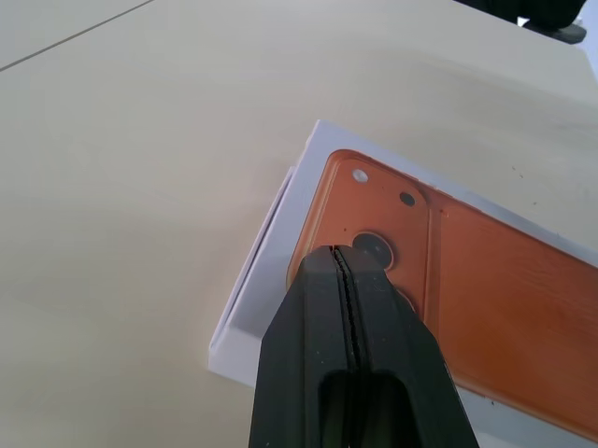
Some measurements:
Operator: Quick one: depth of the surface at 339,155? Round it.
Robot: 14 centimetres
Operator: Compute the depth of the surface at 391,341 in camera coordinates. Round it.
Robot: 6 centimetres
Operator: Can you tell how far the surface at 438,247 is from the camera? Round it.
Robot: 13 centimetres
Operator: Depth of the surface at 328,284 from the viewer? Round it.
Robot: 7 centimetres
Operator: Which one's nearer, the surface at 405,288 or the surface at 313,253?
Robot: the surface at 313,253
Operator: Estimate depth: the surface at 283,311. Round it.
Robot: 7 centimetres
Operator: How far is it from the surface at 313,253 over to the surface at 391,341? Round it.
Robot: 3 centimetres
